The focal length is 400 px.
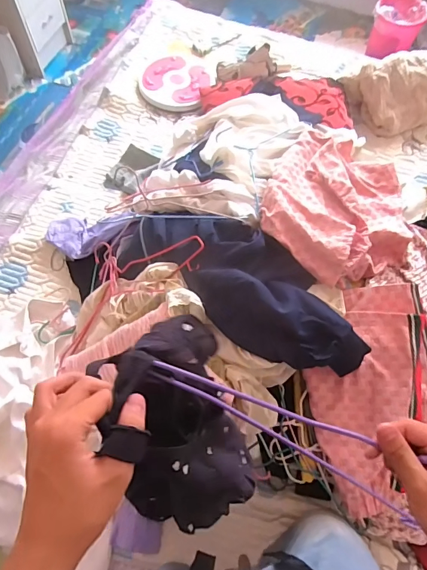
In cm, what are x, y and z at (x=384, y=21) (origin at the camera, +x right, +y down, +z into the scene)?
(81.4, -125.2, 192.1)

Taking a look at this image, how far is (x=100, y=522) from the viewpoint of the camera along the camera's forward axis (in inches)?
10.88

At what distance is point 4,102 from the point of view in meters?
1.880

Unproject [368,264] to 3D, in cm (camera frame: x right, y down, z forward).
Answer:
(32.7, -4.2, 85.1)

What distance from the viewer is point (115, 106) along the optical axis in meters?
1.319

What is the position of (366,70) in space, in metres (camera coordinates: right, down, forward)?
(0.475, -0.664, 1.253)

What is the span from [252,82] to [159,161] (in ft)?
1.271

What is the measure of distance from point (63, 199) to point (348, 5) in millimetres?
2088

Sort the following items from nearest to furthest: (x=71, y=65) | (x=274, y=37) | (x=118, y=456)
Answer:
1. (x=118, y=456)
2. (x=274, y=37)
3. (x=71, y=65)

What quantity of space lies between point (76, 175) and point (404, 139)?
1.044 m

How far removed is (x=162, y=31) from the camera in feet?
4.890

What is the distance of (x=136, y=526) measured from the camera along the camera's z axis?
784 millimetres

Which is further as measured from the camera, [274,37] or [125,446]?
[274,37]

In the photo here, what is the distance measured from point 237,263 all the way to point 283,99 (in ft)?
2.078

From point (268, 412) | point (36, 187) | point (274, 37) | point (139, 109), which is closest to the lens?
point (268, 412)

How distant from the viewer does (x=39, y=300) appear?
38.46 inches

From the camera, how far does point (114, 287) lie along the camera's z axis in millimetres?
902

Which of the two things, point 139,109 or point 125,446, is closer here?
point 125,446

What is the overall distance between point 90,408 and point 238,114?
3.246 feet

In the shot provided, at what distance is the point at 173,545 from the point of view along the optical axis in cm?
79.1

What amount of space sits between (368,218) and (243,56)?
83.2 cm

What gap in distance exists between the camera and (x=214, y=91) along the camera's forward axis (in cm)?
127.8
